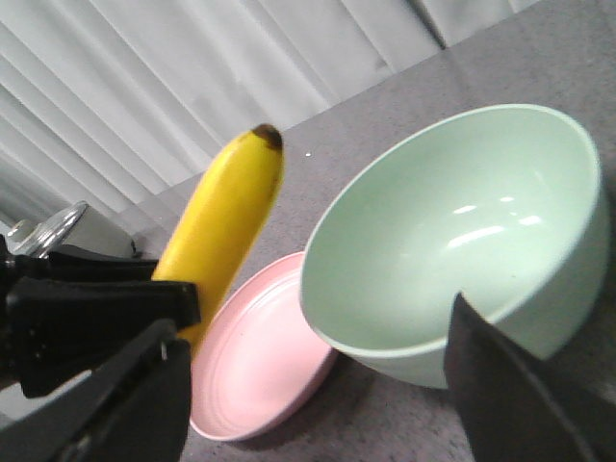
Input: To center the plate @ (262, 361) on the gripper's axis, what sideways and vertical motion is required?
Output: left: 0.046 metres / down: 0.215 metres
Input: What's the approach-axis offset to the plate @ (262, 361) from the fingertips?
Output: 0.279 metres
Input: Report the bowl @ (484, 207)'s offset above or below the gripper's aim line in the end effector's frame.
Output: down: 0.049 metres
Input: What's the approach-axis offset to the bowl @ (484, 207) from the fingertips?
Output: 0.250 metres
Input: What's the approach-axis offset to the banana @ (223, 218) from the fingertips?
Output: 0.121 metres
